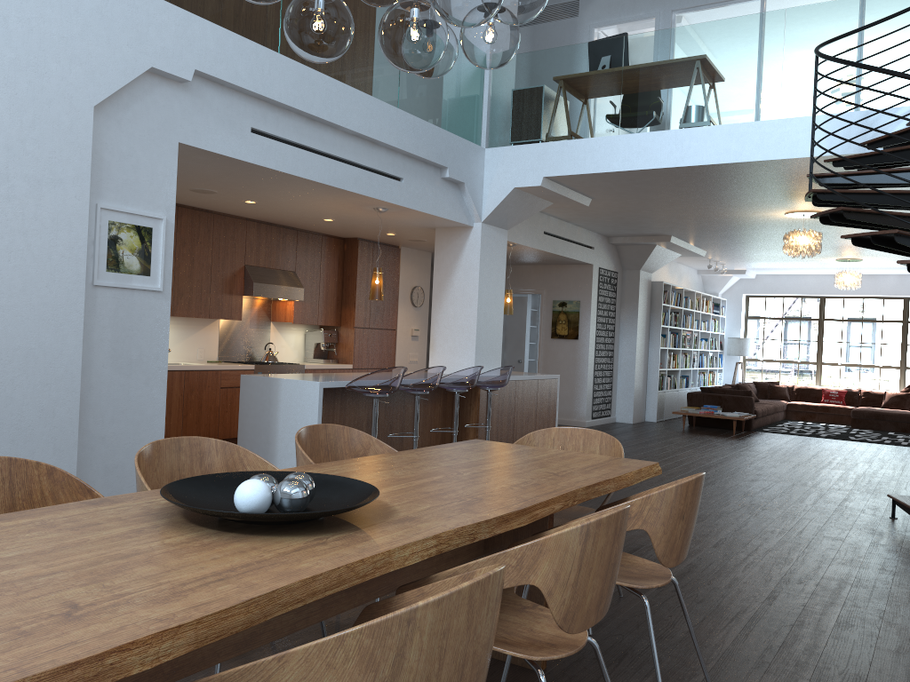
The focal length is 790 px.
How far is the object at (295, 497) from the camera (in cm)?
213.4
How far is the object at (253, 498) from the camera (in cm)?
210.6
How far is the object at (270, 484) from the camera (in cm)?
220.9
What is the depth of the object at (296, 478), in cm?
223.6
